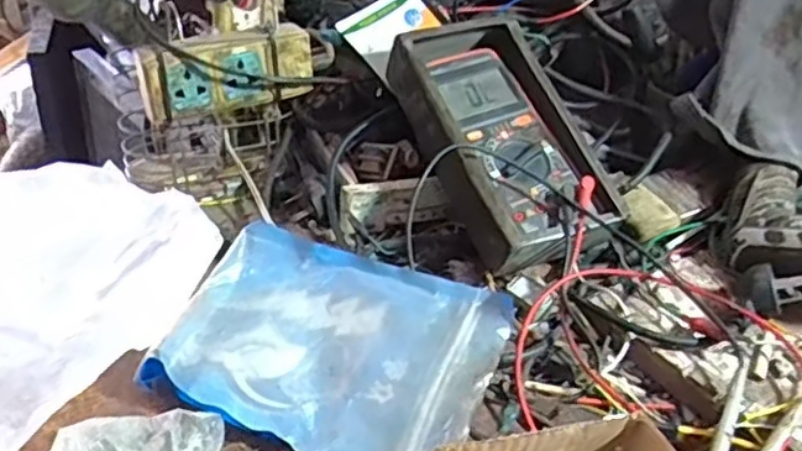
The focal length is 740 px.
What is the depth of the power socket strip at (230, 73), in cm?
57.6
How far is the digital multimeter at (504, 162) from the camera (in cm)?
58.0
